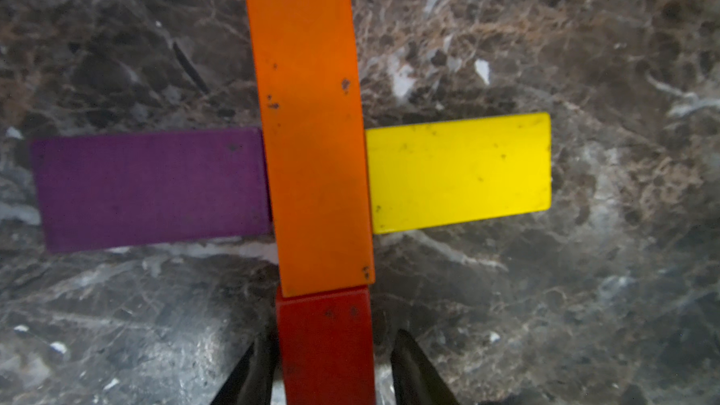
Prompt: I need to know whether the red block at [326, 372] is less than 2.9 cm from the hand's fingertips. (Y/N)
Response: Y

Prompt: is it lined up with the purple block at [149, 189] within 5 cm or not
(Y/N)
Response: N

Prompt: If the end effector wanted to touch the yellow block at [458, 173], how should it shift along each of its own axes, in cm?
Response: Right by 4.0 cm, up by 5.4 cm, forward by 1.4 cm

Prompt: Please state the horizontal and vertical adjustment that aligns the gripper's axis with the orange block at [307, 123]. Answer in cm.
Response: Left by 0.6 cm, up by 6.9 cm

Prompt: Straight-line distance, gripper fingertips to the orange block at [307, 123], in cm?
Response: 7.1 cm

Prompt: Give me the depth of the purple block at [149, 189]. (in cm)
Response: 7.3 cm

